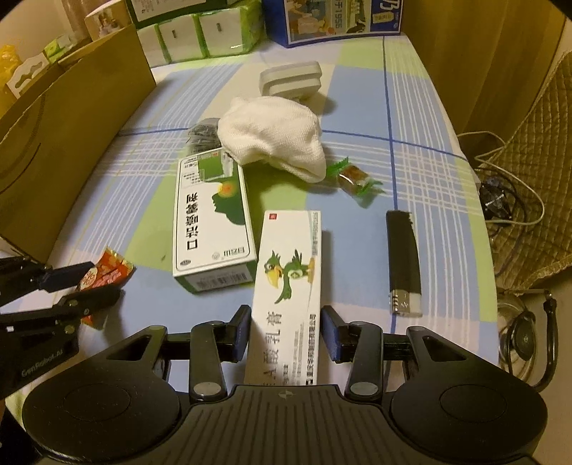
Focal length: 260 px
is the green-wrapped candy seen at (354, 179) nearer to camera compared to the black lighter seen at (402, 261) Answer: no
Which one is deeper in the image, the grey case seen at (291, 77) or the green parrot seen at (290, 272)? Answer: the grey case
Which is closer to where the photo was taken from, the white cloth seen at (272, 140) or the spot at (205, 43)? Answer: the white cloth seen at (272, 140)
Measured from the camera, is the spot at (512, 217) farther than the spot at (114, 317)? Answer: yes
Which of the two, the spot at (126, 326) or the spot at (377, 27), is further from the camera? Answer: the spot at (377, 27)
